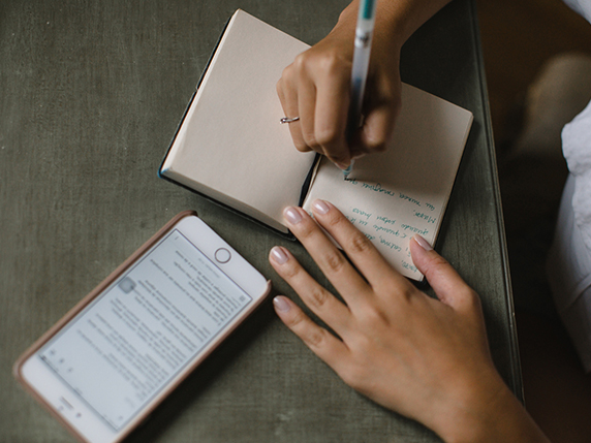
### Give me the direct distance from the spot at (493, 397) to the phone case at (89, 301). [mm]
about 236 millimeters

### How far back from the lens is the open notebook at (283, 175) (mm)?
about 318 millimeters

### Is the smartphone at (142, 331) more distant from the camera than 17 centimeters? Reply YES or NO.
YES

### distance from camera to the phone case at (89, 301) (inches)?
about 11.3 inches

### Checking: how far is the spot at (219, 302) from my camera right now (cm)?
about 29.6 centimeters

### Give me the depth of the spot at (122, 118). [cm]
about 33.1 centimeters

